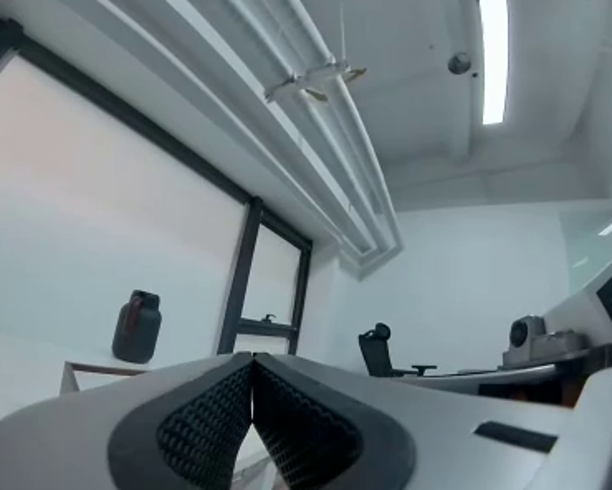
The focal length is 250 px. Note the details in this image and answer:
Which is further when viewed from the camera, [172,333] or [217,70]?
[172,333]

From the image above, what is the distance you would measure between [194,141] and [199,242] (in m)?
0.586

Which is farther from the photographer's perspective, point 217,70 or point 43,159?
point 217,70

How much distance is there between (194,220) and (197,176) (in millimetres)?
279

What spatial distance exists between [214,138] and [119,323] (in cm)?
98.2

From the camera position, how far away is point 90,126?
2.578ft

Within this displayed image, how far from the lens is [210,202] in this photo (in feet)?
4.803

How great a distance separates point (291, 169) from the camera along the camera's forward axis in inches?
67.90

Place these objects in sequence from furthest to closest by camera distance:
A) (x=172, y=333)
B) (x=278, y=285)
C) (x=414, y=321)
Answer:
(x=414, y=321) > (x=278, y=285) > (x=172, y=333)

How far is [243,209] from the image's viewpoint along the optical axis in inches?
68.33

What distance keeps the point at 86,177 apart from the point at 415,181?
3.556 metres

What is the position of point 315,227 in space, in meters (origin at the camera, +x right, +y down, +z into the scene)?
(0.082, -0.152, 2.216)

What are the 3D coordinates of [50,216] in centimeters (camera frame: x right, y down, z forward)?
(-99.0, -10.5, 66.2)

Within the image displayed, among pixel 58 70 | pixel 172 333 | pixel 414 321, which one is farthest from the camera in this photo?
pixel 414 321

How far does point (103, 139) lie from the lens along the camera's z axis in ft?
2.785

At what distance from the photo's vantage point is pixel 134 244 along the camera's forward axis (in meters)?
1.011

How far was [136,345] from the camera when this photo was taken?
59.0 centimetres

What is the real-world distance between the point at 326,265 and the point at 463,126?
2.258 metres

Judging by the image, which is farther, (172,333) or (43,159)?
(172,333)

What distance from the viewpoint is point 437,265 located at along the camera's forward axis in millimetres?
2882

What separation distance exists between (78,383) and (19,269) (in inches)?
33.13

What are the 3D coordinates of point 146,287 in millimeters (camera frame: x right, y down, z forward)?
(-773, 220, 1060)

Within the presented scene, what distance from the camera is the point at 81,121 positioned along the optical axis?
0.749m
